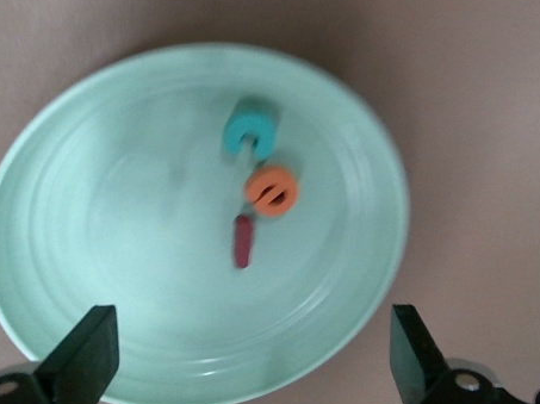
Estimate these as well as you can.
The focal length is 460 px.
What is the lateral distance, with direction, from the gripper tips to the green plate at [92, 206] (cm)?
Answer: Left 8.2 cm
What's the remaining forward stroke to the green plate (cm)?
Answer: Around 5.9 cm
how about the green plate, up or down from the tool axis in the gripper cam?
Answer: Up
